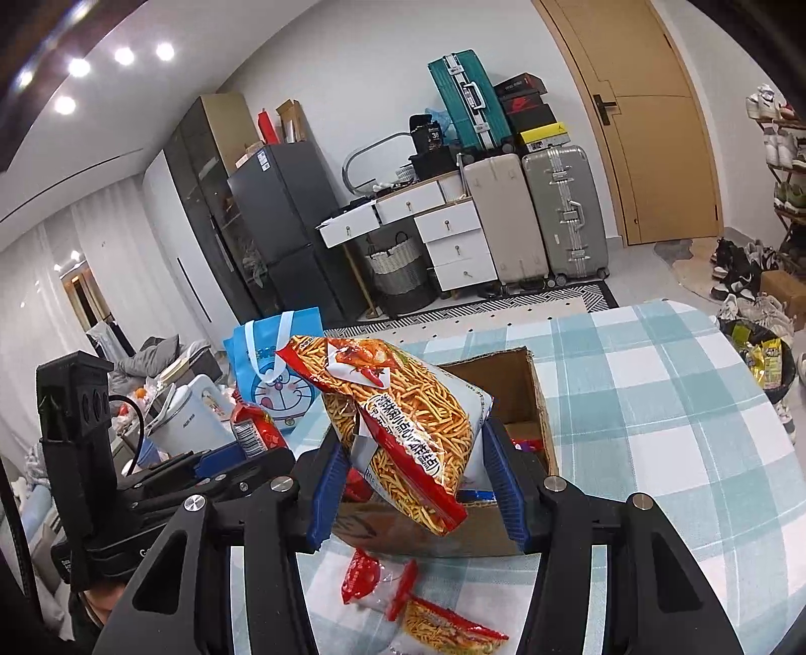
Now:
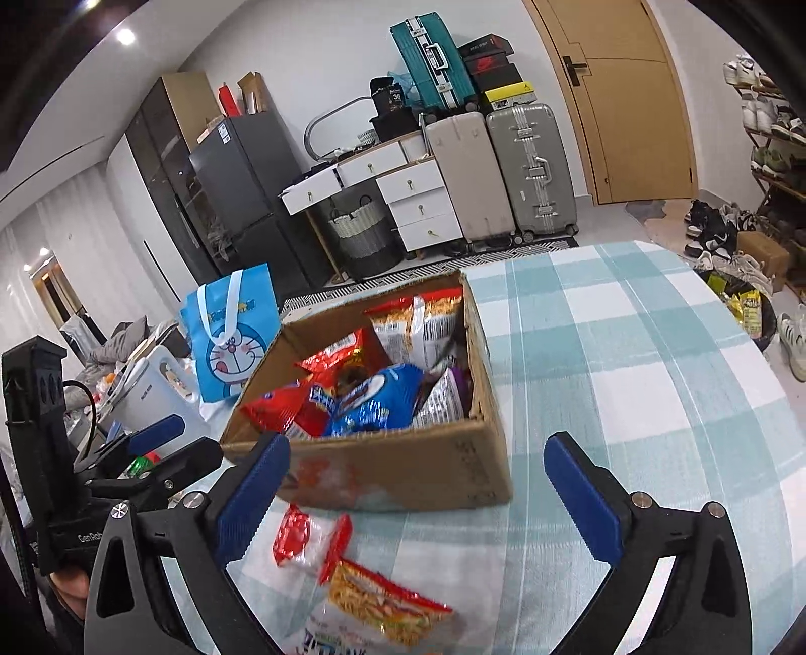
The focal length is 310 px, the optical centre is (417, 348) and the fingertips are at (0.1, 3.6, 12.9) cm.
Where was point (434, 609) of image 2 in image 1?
[495, 638]
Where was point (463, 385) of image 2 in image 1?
[537, 454]
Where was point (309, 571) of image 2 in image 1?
[376, 608]
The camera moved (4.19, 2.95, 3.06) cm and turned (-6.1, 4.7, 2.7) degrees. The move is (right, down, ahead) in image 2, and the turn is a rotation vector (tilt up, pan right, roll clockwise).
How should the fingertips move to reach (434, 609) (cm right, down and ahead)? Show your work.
Match in image 1: (495, 638)
Lens distortion: too large to triangulate
Estimated depth ≈ 13.6 cm
Right of the camera ≈ 1.0 cm
Down from the camera ≈ 15.7 cm
Offset = (right, down, depth) - fingertips = (1.0, 15.7, 13.6) - (0.1, 3.6, 12.9) = (0.9, 12.1, 0.7) cm
If I closed now, would that point be between the fingertips? no
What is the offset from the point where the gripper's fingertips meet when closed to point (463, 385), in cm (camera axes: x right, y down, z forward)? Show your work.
Match in image 1: (537, 454)
Lens distortion: too large to triangulate
Estimated depth ≈ 20.7 cm
Right of the camera = (x - centre x) × depth / focal length = (463 - 417) × 20.7 / 310 = 3.1 cm
Down from the camera = (y - centre y) × depth / focal length = (385 - 348) × 20.7 / 310 = 2.5 cm
Offset = (right, down, depth) - fingertips = (3.1, 2.5, 20.7) - (0.1, 3.6, 12.9) = (3.0, -1.1, 7.8) cm
If I closed now, would that point be between the fingertips? no
